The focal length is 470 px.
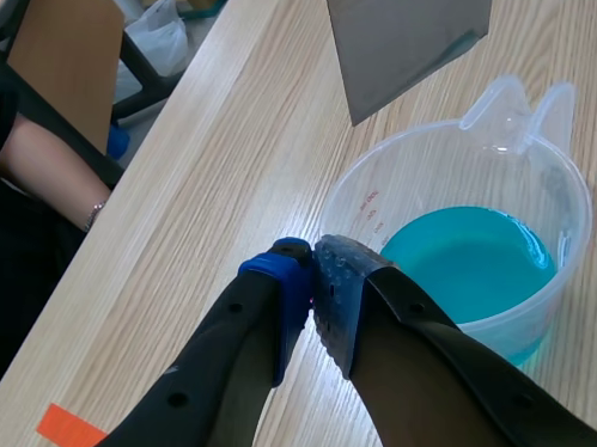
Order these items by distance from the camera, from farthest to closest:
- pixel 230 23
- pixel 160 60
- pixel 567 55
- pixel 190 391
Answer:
1. pixel 160 60
2. pixel 230 23
3. pixel 567 55
4. pixel 190 391

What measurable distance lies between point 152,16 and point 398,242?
1.947 m

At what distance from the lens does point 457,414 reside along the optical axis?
71 mm

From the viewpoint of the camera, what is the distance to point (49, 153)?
601mm

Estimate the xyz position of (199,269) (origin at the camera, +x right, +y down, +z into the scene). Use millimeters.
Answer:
(-69, 32, 322)

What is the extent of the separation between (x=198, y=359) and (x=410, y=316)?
0.039 metres

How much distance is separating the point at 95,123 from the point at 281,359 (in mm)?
1205

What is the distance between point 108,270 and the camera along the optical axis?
0.358 meters

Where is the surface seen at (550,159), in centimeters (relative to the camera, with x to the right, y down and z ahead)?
(9.1, -2.3, 17.5)

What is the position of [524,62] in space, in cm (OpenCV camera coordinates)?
(14.5, -10.4, 31.1)

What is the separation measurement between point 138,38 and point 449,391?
2.027m

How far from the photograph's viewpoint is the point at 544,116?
7.30 inches

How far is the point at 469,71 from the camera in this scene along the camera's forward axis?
325 mm

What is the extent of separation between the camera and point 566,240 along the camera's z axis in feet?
0.556

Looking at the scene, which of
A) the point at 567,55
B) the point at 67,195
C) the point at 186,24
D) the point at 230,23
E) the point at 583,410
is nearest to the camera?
the point at 583,410

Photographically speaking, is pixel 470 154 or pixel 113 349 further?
pixel 113 349

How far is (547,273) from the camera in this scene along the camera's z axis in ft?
0.671

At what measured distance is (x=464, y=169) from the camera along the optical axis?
212 mm

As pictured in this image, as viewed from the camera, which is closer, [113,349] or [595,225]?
[595,225]

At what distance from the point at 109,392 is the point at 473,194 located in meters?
0.249

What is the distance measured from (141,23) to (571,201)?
2008 mm

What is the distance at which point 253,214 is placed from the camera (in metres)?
0.331

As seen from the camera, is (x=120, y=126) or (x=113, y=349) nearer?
(x=113, y=349)
